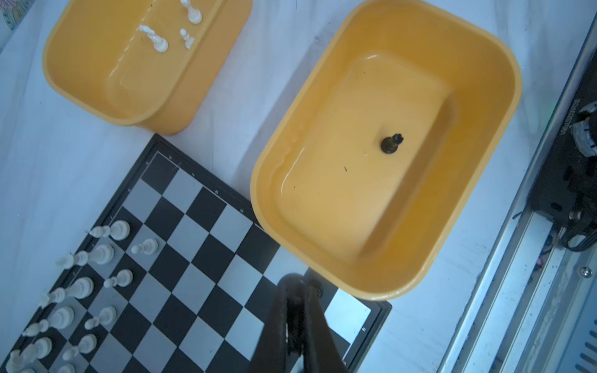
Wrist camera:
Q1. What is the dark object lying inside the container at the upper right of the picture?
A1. A black chess piece

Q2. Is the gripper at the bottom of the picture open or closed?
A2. Closed or nearly closed

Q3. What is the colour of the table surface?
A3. The table surface is white.

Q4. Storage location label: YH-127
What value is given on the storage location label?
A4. The storage location label gives the value YH-127.

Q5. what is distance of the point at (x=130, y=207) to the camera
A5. 24.4 centimetres

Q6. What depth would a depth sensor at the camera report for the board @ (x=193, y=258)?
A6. 22.9 centimetres

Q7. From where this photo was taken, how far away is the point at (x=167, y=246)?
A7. 23.3 centimetres

